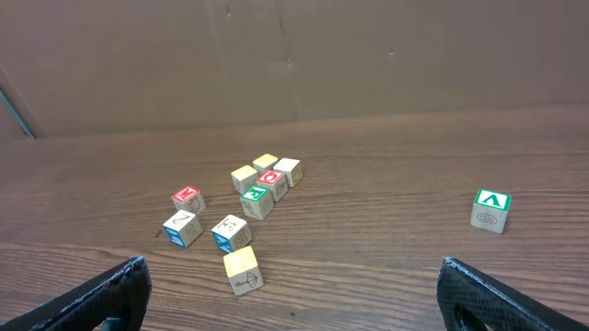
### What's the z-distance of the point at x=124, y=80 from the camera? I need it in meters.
0.706 meters

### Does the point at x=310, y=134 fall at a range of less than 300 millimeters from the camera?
nope

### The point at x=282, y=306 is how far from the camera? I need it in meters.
0.276 meters

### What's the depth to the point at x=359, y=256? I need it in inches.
12.2 inches

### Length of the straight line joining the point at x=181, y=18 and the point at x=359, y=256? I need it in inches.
22.0 inches

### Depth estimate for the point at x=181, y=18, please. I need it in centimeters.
59.2 centimeters

